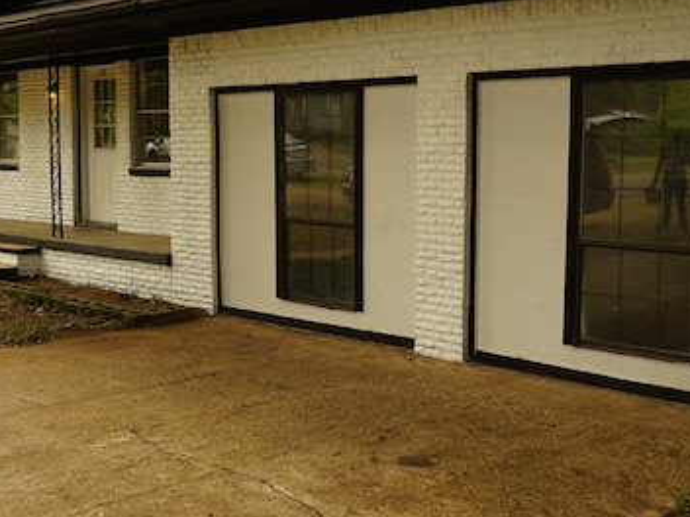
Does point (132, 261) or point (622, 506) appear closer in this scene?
point (622, 506)

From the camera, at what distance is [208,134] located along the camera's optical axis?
943cm

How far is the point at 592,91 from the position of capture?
666 centimetres

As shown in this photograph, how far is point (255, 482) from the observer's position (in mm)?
4941

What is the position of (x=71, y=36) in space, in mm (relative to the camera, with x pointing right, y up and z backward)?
(-3071, 2497, -10759)

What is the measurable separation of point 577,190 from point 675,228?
0.76m

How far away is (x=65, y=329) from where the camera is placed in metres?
8.86

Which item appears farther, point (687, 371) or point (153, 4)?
point (153, 4)

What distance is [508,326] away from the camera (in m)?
7.31

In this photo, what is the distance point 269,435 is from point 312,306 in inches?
120

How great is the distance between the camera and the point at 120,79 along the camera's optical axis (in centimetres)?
1300

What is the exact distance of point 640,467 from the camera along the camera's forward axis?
519cm

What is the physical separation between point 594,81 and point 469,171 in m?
1.20

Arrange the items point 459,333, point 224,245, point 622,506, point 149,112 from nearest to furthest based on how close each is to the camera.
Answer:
point 622,506, point 459,333, point 224,245, point 149,112

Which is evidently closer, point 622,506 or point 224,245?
point 622,506

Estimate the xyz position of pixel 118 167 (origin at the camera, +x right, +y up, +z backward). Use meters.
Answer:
(-3.10, 1.25, -13.11)

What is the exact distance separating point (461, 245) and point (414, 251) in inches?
21.5

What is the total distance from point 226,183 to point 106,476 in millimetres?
4848

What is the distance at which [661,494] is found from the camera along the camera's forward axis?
15.8 ft

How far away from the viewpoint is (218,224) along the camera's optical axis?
9555 mm

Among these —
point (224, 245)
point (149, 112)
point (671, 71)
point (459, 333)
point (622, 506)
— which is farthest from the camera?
point (149, 112)

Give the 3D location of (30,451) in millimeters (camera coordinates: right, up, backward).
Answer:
(-1785, -1095, -5426)

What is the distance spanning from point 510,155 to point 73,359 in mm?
3817
